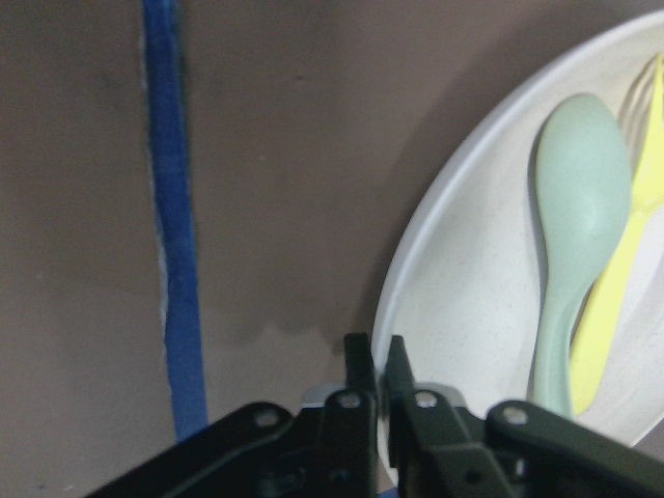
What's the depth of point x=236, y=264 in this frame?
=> Roughly 13.9 centimetres.
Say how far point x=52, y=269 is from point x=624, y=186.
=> Best guess: 17.5 centimetres.
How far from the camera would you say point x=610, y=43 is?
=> 14.9 centimetres from the camera.
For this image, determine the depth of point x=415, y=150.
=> Somewhere near 14.9 centimetres.
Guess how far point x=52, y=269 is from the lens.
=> It's roughly 11.8 centimetres from the lens.
